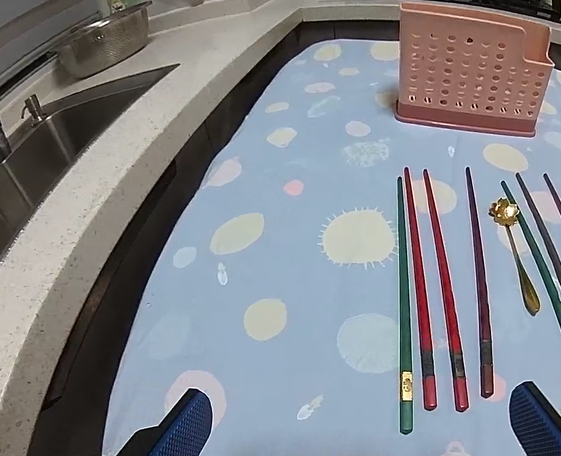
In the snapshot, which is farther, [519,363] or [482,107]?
[482,107]

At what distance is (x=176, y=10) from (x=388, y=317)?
987 millimetres

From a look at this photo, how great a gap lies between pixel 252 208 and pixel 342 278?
11.7cm

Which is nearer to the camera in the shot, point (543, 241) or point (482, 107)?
point (543, 241)

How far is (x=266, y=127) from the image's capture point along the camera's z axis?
442 millimetres

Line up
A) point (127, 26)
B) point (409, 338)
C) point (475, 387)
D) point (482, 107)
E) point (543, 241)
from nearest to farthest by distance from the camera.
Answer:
point (475, 387)
point (409, 338)
point (543, 241)
point (482, 107)
point (127, 26)

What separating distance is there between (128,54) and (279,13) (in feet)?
1.188

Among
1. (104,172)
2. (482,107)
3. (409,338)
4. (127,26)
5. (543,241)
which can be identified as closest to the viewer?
(409,338)

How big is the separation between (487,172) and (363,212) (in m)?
0.148

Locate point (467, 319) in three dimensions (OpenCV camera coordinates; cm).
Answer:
(13.1, 6.3, 22.7)

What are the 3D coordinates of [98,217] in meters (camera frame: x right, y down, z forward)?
(-0.165, -0.014, 0.300)

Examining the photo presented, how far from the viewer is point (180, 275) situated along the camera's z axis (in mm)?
309

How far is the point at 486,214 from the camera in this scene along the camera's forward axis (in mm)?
294

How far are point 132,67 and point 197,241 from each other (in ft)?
1.767

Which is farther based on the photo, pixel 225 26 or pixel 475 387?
pixel 225 26

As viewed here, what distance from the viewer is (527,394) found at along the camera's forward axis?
0.262 ft

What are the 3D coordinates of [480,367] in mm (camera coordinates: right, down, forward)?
(129, 90, 200)

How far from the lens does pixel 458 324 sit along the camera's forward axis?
0.742ft

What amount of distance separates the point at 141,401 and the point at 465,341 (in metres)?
0.237

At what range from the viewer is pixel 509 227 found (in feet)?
0.918

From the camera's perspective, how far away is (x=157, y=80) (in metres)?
0.529

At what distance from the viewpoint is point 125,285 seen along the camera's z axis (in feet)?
1.073

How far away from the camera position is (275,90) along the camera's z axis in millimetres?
537
